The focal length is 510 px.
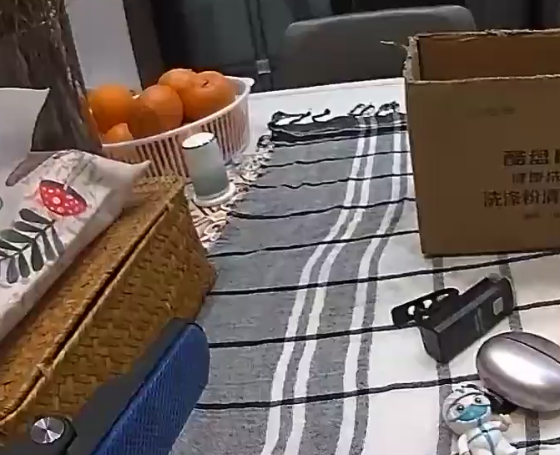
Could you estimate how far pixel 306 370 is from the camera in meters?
0.339

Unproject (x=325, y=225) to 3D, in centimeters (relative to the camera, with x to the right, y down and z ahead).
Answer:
(4.3, -0.2, 48.9)

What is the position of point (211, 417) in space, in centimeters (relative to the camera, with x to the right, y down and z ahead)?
(-5.0, 12.3, 32.1)

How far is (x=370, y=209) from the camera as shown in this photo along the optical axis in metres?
0.493

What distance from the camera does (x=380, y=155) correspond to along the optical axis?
0.591 meters

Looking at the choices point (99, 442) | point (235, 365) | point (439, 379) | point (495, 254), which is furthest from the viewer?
point (495, 254)

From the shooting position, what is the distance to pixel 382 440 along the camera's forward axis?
0.903ft

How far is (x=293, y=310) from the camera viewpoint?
39.4cm

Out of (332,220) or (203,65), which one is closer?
(332,220)

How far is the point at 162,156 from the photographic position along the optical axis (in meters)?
0.612

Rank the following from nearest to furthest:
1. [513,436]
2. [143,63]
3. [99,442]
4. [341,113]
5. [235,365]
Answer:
[99,442] → [513,436] → [235,365] → [341,113] → [143,63]

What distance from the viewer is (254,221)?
0.523 meters

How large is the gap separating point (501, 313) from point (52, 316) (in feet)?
0.956

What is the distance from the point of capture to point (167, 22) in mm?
1876

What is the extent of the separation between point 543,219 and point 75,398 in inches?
13.76

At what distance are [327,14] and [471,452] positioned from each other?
67.28 inches

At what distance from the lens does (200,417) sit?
323 millimetres

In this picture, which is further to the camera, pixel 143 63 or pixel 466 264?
pixel 143 63

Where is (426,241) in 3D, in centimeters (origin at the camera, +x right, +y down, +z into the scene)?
(11.6, 1.2, 39.8)

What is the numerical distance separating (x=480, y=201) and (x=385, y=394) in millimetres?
162

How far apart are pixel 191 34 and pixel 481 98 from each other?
176.4 centimetres

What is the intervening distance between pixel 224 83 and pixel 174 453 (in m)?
0.457

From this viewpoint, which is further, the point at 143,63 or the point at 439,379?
the point at 143,63
